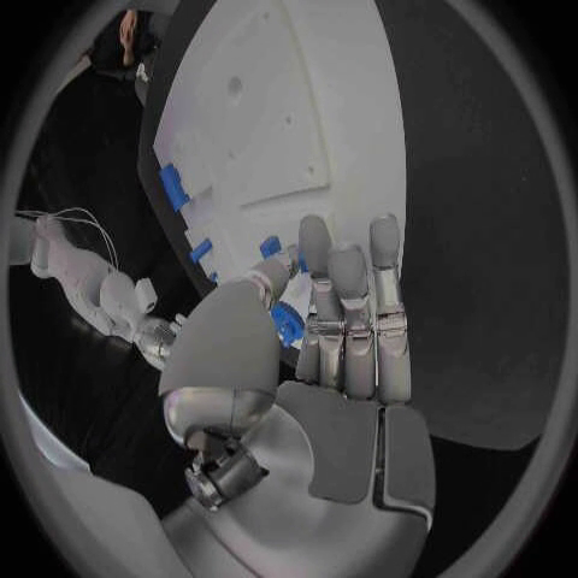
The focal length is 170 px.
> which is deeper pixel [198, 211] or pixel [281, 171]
pixel [198, 211]
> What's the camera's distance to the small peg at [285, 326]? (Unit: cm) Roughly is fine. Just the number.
23
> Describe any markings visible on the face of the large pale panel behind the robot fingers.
The panel has a few small round marks and a straight line on its face.
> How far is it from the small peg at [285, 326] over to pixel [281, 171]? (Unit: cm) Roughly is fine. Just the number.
16
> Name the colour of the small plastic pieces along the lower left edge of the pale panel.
The small pieces are blue.
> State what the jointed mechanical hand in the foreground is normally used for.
Gripping and handling objects
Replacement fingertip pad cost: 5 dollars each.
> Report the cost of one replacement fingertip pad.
5 dollars
